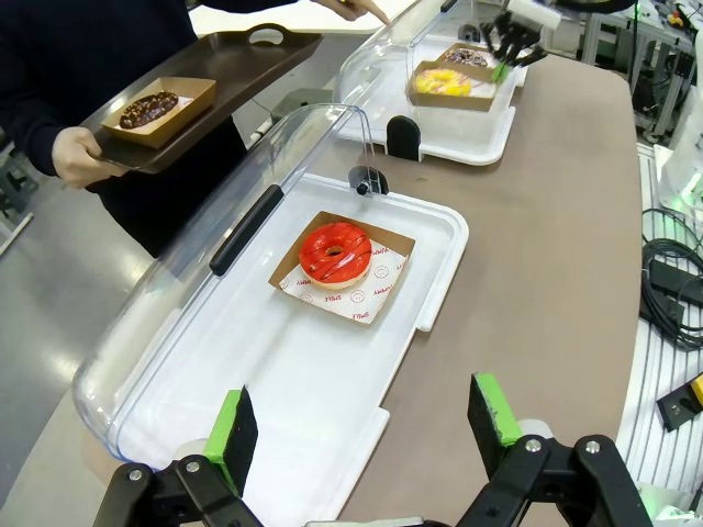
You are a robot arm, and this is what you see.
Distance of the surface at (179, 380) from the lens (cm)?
Around 45.3 centimetres
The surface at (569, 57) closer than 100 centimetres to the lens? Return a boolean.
False
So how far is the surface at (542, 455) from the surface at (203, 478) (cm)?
Around 8.5 centimetres
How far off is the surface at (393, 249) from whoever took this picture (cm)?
Around 50.9 centimetres
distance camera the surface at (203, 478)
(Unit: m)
Around 0.084 metres
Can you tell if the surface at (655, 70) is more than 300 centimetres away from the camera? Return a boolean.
False
